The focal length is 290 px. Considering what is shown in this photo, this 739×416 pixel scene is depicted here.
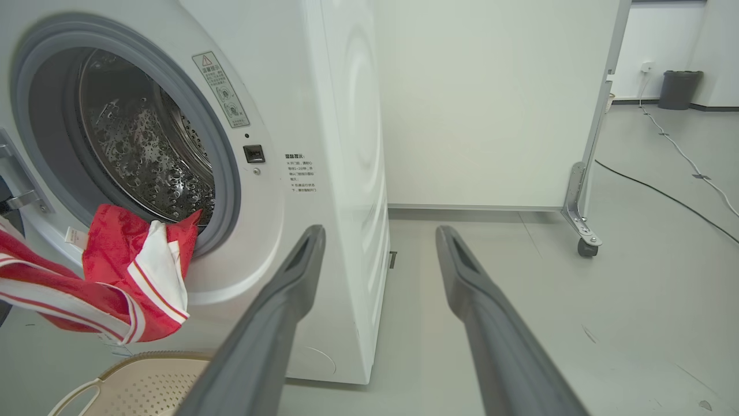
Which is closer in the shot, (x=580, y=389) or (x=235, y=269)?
(x=235, y=269)

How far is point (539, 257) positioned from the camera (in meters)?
0.832

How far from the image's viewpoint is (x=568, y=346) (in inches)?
22.73

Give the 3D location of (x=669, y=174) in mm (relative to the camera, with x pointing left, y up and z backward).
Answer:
(-1382, 215, -1222)

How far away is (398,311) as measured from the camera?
2.306 feet

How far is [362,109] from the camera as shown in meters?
0.481

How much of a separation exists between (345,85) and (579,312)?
71.4 centimetres

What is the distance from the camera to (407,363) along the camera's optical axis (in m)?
0.579

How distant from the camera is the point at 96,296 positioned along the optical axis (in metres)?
0.282

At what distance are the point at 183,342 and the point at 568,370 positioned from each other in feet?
2.424

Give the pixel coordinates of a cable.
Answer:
(664, 196)

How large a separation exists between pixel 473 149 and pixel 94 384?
987 mm

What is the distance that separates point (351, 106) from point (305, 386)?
519mm

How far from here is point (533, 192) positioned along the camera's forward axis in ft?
2.925

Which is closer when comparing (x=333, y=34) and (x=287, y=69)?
(x=287, y=69)

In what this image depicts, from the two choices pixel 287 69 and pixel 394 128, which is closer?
pixel 287 69

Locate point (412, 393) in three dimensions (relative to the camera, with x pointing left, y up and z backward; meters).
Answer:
(-0.088, -0.320, -0.524)

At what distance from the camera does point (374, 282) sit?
585 mm

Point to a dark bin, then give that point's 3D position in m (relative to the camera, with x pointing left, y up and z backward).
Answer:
[678,90], at (-2.580, 1.081, -2.181)
